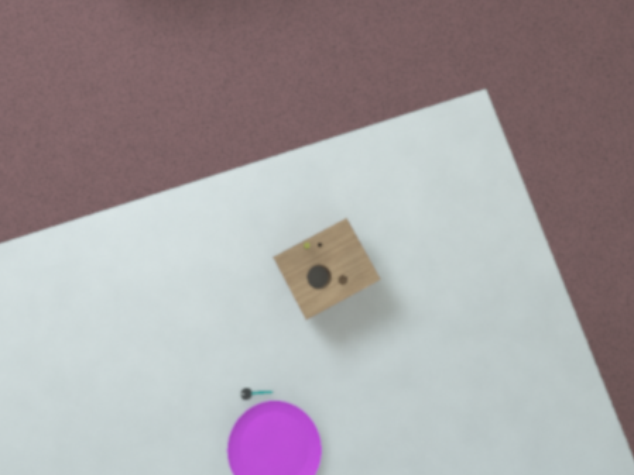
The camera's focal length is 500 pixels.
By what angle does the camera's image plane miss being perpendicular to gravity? about 5 deg
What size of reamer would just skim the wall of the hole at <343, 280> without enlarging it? about 1.5 cm
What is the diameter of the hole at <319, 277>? about 3.8 cm
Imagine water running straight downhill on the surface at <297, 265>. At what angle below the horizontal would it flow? about 0 deg
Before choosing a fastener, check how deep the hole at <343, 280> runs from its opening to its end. about 1.0 cm
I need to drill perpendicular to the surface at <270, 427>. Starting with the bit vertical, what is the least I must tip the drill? about 0 deg
